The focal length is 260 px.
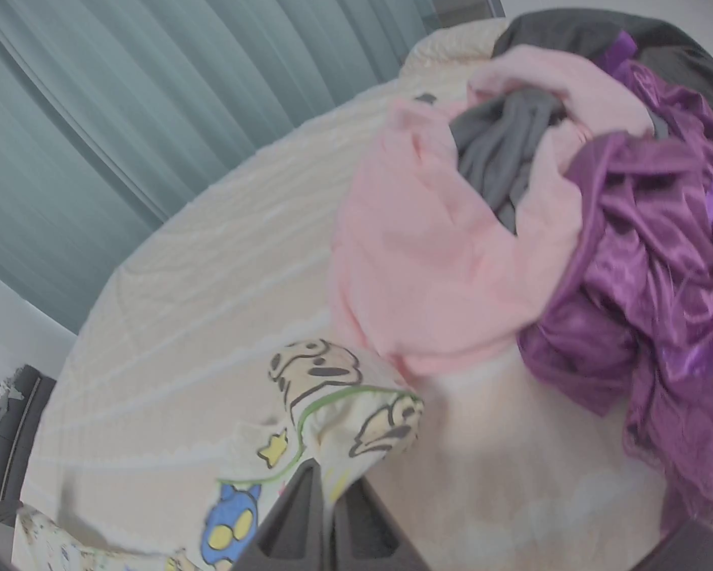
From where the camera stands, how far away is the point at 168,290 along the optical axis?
383 mm

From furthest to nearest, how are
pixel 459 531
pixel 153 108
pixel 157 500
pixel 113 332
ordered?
1. pixel 153 108
2. pixel 113 332
3. pixel 157 500
4. pixel 459 531

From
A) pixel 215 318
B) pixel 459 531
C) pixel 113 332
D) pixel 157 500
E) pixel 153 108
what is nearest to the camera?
pixel 459 531

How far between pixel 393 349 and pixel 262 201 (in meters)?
0.393

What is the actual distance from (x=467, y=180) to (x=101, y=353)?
67.7 centimetres

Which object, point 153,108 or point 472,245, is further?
point 153,108

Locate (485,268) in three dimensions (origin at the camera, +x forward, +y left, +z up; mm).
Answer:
(124, -63, 9)

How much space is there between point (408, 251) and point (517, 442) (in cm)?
10.4

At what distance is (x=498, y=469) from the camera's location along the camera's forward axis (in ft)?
0.300

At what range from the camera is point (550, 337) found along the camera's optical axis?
104 mm

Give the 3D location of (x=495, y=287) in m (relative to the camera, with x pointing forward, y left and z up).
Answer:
(0.116, -0.064, 0.000)

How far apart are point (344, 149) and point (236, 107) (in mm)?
900

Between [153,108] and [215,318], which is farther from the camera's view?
[153,108]

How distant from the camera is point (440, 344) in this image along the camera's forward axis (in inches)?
4.82

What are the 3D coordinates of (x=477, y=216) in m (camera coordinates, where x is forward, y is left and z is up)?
(0.130, -0.062, 0.036)

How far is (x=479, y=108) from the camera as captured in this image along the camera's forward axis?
5.76 inches

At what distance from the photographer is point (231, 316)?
24.5 cm

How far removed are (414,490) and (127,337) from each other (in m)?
0.506

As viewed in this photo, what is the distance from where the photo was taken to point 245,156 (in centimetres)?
109.2

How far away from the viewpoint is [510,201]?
0.129 m

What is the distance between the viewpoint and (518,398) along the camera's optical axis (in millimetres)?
108

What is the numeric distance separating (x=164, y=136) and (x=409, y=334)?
138.2 centimetres

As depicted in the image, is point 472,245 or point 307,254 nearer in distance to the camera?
point 472,245
